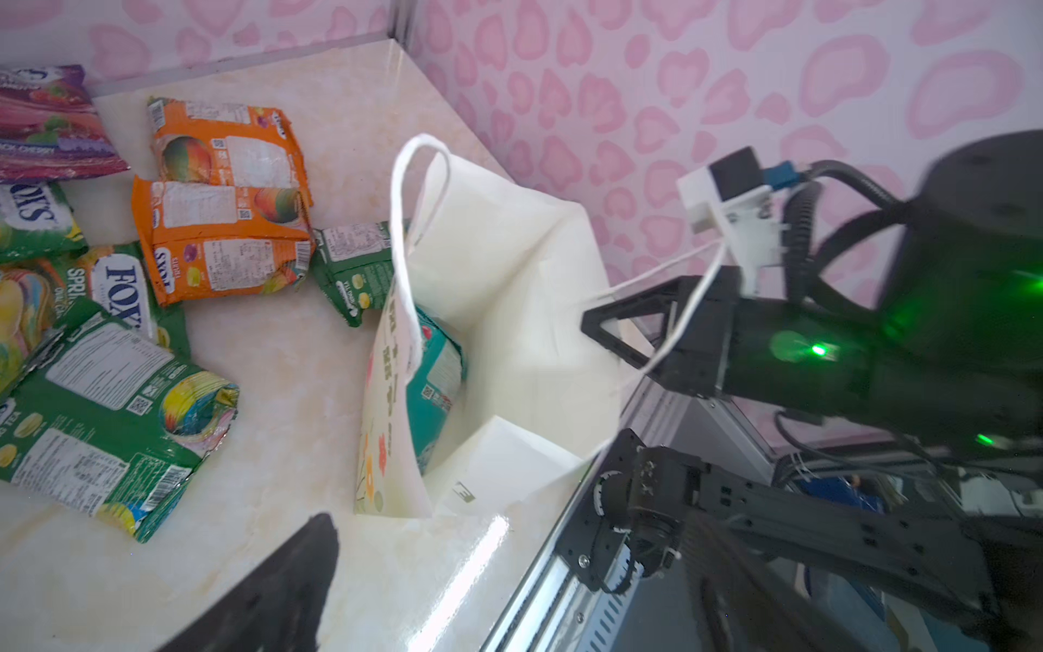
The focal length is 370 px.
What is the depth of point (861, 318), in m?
0.176
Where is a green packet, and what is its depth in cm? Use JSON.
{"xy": [353, 270], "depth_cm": 42.3}
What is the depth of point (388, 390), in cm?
22.3
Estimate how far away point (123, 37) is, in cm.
42.1
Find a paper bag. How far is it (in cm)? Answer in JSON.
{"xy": [497, 259], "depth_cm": 32.7}
